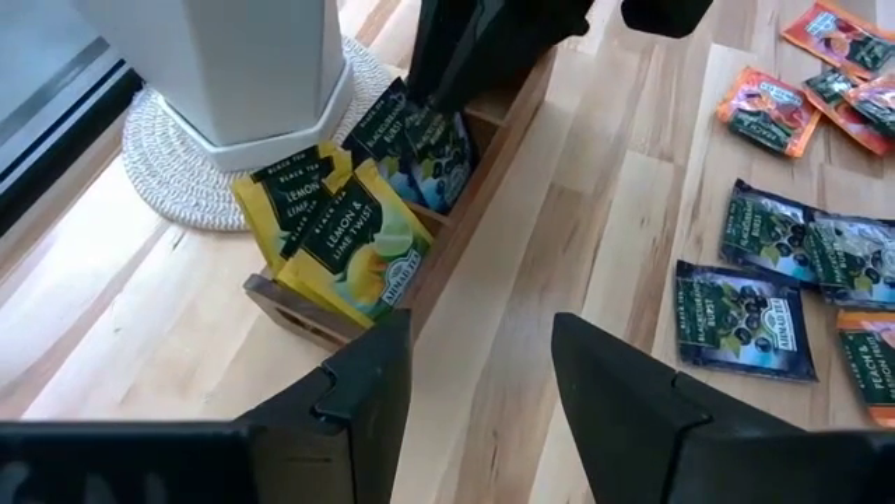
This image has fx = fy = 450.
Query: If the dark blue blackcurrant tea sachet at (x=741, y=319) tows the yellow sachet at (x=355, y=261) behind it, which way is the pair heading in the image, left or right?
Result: right
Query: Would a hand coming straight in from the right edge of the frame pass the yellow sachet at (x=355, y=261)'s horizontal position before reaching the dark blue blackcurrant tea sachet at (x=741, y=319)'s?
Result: no
